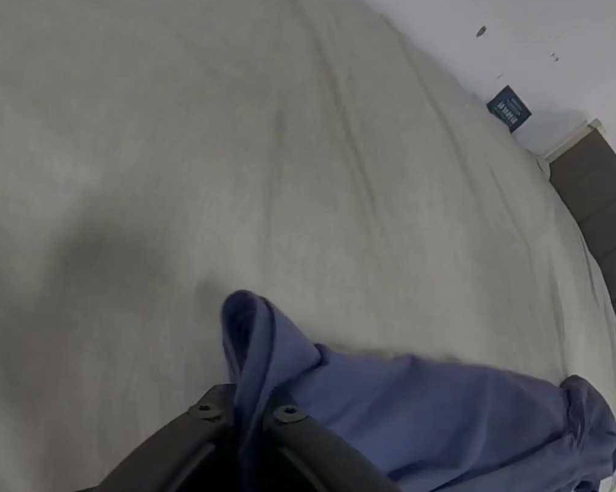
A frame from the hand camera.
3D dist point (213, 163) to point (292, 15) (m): 0.30
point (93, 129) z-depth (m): 0.15
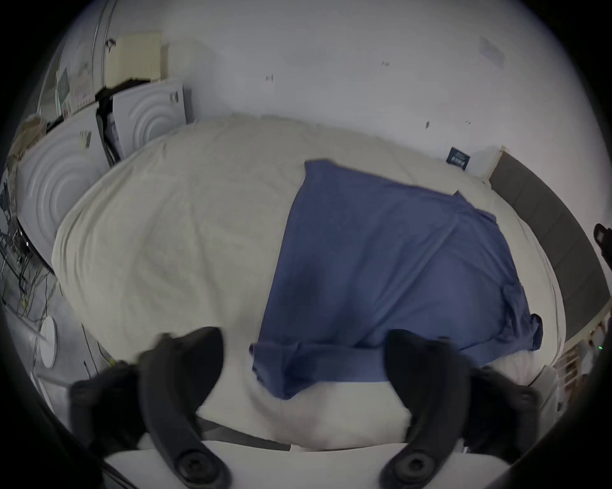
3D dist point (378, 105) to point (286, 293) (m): 1.12
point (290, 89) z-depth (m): 0.80
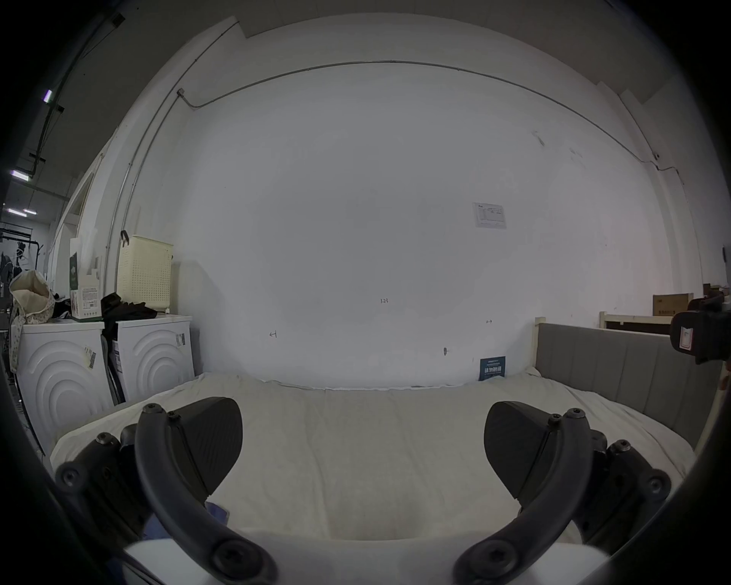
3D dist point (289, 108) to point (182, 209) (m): 1.19
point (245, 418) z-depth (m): 0.63
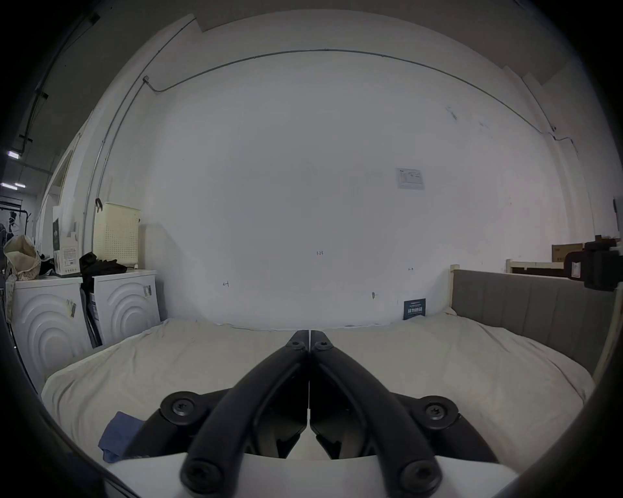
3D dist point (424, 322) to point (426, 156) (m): 1.21
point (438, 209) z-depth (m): 1.13
